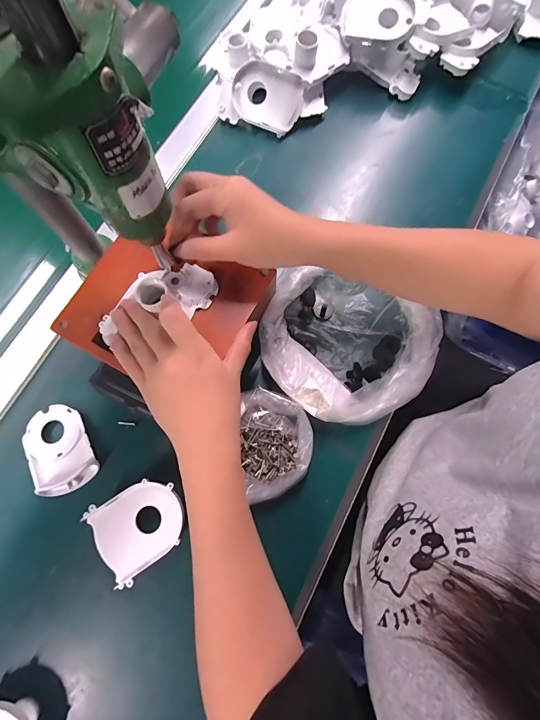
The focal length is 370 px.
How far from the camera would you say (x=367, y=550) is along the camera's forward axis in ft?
0.973

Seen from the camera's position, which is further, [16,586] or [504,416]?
[16,586]

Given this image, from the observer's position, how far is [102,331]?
32.0cm

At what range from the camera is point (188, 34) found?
0.884 meters

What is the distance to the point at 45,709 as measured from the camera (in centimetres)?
31.2

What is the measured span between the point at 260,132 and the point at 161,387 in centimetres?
37.2

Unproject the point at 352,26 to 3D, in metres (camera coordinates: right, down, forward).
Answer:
(0.099, -0.402, 0.440)

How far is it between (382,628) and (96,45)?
0.338 meters

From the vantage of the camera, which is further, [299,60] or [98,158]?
[299,60]

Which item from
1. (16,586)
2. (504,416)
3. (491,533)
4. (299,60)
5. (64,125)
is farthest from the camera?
(299,60)

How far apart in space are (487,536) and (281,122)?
0.482 meters

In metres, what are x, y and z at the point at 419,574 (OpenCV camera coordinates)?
(0.096, 0.138, 0.235)

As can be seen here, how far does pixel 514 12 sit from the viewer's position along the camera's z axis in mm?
466

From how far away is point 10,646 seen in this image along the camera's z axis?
32.4 centimetres

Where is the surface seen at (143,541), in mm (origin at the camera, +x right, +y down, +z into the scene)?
(-112, 161, 324)

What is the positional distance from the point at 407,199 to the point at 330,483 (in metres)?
0.342

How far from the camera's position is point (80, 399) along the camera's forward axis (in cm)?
37.2

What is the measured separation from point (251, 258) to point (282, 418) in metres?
0.152

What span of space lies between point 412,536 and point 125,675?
273mm

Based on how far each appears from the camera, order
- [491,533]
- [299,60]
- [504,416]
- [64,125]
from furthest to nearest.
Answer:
[299,60] > [504,416] > [491,533] > [64,125]

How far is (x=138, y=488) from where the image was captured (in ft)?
1.082

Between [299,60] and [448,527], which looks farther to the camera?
[299,60]

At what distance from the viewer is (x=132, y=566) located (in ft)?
1.047
